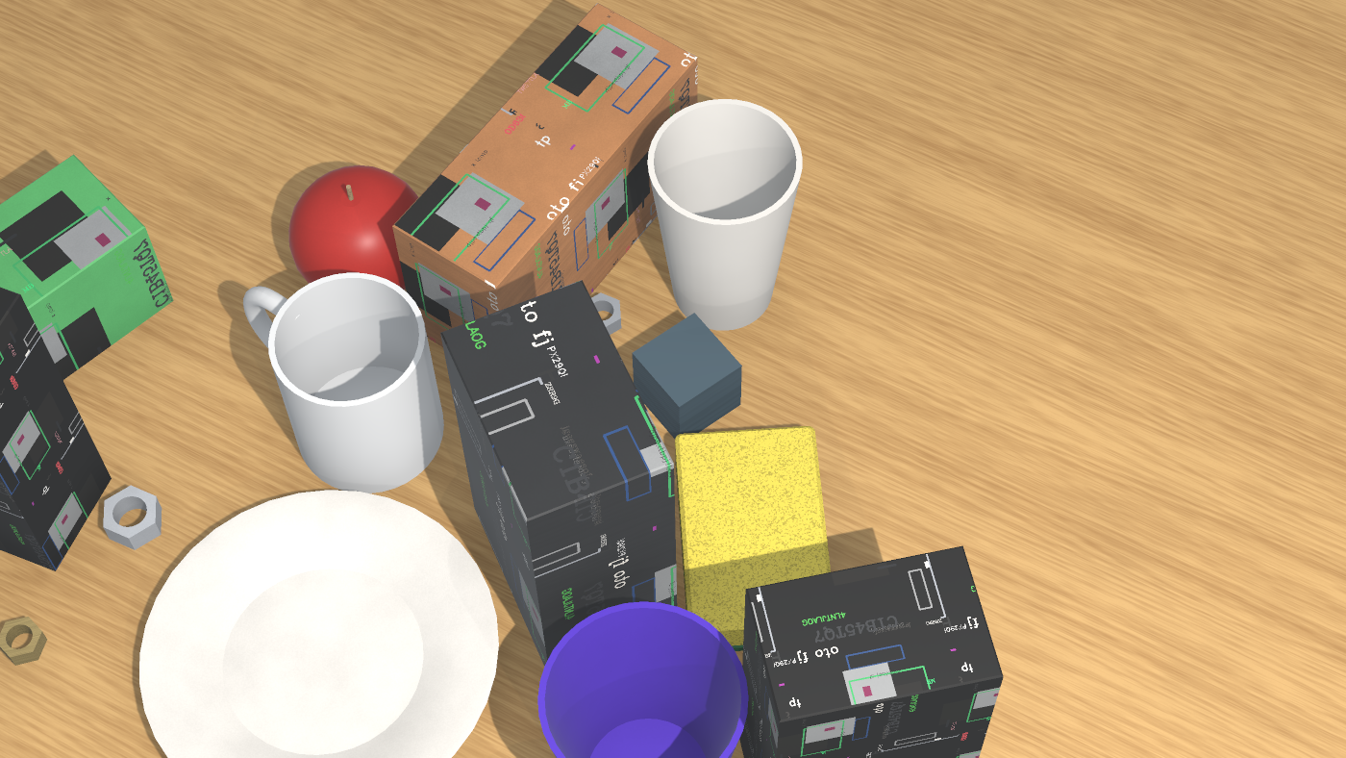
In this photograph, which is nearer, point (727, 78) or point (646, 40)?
point (646, 40)

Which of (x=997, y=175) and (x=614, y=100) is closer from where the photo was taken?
(x=614, y=100)

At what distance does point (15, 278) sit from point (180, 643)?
0.201 m

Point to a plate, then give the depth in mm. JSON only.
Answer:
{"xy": [320, 636], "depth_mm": 1071}

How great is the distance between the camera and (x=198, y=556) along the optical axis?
3.544 feet

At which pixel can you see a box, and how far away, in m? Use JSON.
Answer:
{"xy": [548, 177], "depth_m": 1.091}

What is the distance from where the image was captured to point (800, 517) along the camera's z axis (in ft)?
3.520

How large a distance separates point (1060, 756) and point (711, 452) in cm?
22.2

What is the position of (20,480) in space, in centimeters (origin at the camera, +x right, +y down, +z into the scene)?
(-30.3, 4.7, 102.7)

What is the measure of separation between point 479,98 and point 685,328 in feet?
0.702

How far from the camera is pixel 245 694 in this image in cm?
105.6

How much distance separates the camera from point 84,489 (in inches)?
43.05

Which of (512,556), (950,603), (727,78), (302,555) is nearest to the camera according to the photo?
(950,603)

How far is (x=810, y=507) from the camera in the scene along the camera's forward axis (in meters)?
1.076

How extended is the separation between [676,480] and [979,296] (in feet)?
0.635

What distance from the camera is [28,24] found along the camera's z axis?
4.166 ft

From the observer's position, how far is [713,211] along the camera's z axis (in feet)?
3.798

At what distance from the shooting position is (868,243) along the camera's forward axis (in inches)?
46.74

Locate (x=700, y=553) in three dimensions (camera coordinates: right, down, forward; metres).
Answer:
(0.013, 0.084, 1.064)
